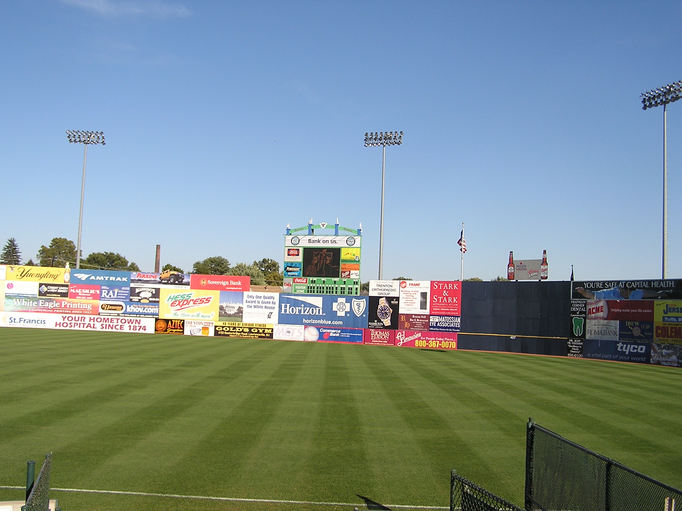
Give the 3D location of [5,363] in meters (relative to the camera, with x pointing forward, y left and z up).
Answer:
(21.33, 14.57, -4.70)

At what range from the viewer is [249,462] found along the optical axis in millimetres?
10023

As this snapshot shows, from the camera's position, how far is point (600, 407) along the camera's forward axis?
1630cm

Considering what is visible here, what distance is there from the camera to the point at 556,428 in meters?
13.2

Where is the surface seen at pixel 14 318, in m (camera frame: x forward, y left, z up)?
(42.91, 28.58, -5.49)

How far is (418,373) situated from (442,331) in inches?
713

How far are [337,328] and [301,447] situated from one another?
31688 millimetres

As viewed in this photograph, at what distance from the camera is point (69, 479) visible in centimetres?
891

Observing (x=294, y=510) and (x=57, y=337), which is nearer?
(x=294, y=510)

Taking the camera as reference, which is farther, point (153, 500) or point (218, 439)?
point (218, 439)

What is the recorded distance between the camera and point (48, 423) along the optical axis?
40.3ft

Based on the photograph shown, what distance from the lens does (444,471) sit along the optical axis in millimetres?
9867

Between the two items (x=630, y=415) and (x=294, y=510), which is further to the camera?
(x=630, y=415)

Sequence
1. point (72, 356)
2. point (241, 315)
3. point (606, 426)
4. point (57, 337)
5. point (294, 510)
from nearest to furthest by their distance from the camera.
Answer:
point (294, 510) → point (606, 426) → point (72, 356) → point (57, 337) → point (241, 315)

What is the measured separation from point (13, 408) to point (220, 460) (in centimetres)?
743

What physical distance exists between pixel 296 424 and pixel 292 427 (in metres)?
0.35

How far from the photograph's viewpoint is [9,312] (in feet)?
141

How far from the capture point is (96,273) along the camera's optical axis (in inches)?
1732

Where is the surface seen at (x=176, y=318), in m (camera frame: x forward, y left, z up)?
(43.66, 14.62, -5.61)

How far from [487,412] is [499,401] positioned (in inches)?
80.9

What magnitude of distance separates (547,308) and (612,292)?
186 inches

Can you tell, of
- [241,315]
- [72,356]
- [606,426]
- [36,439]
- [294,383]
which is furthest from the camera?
[241,315]

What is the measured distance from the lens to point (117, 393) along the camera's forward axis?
15.9 meters
